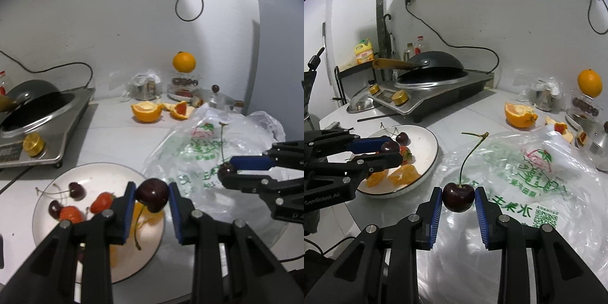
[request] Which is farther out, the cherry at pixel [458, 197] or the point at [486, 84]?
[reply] the point at [486, 84]
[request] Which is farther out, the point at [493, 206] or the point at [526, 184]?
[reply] the point at [526, 184]
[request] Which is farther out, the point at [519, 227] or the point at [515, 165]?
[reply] the point at [515, 165]
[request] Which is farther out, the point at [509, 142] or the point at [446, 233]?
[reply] the point at [509, 142]
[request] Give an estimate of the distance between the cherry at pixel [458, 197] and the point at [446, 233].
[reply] 8.7cm
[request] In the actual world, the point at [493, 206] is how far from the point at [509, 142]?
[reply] 14.4cm
